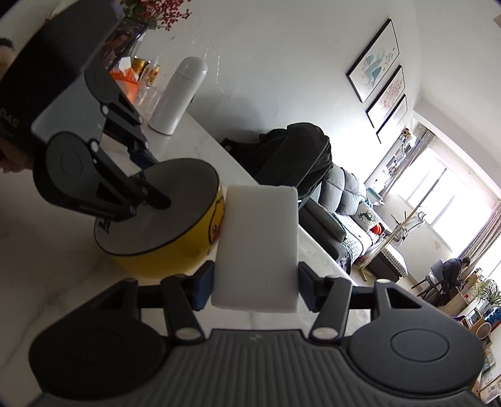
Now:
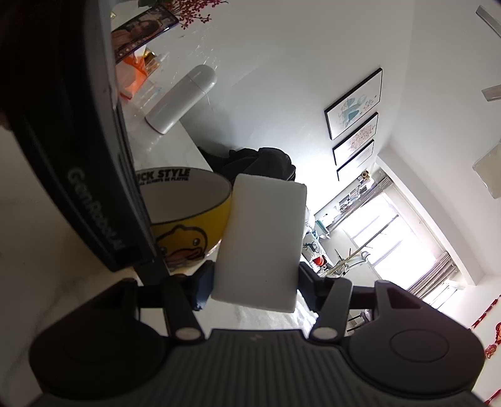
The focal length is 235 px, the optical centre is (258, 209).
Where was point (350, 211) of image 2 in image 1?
[399, 173]
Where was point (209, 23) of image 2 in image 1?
[194, 17]
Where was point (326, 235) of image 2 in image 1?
[379, 201]
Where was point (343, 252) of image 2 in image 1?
[400, 216]
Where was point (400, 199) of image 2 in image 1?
[445, 152]
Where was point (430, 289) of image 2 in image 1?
[490, 242]
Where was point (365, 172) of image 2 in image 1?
[406, 130]
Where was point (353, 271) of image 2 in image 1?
[412, 234]
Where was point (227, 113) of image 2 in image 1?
[245, 99]
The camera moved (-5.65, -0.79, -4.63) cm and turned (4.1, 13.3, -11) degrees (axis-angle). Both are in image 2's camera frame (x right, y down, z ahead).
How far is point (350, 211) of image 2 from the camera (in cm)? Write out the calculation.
In image 1: (399, 173)
Lens distortion: too large to triangulate
Depth ≈ 468.6 cm
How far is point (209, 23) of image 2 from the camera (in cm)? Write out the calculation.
In image 1: (194, 17)
Lens distortion: too large to triangulate
Depth ≈ 69.7 cm
